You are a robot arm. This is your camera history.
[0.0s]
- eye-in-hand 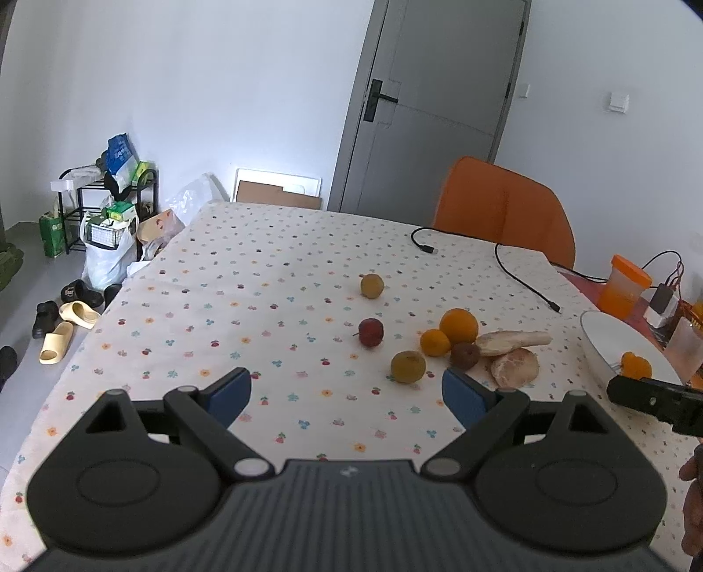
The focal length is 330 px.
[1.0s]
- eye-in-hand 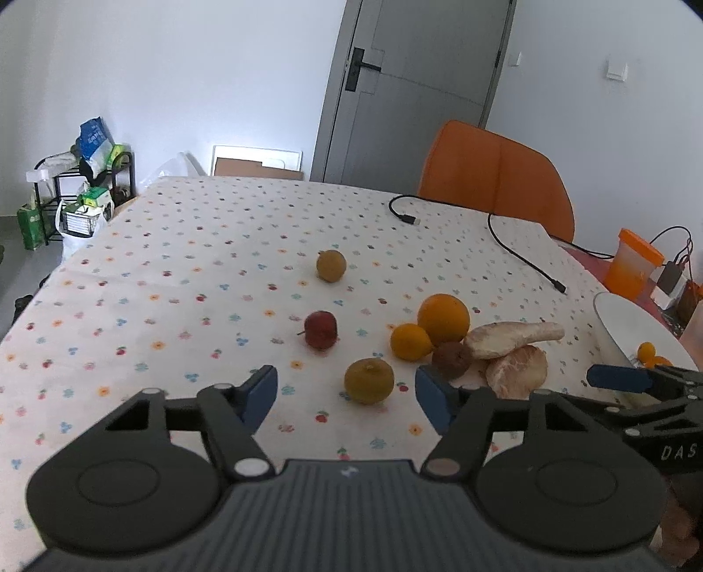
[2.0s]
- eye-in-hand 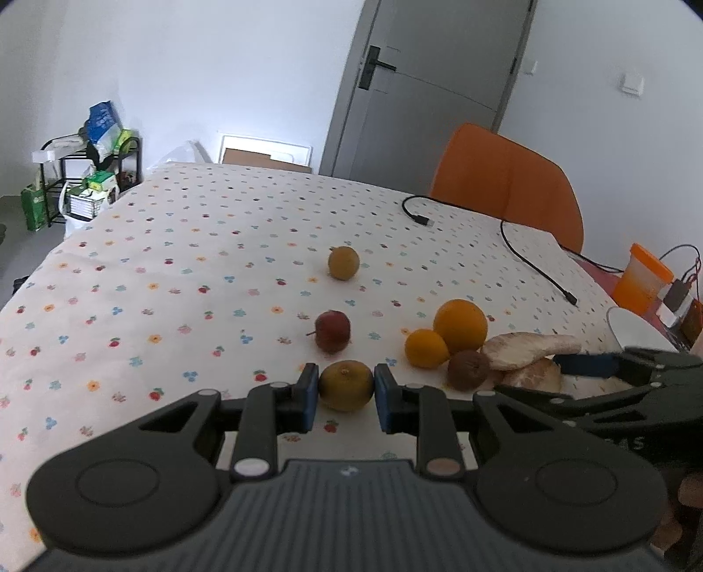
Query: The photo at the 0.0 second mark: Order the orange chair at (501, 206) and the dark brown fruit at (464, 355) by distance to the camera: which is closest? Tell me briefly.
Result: Pretty sure it's the dark brown fruit.
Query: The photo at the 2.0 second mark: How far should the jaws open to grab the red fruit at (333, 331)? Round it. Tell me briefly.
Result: 2cm, roughly.
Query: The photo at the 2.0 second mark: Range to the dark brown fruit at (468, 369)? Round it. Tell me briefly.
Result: Estimated at 18cm.
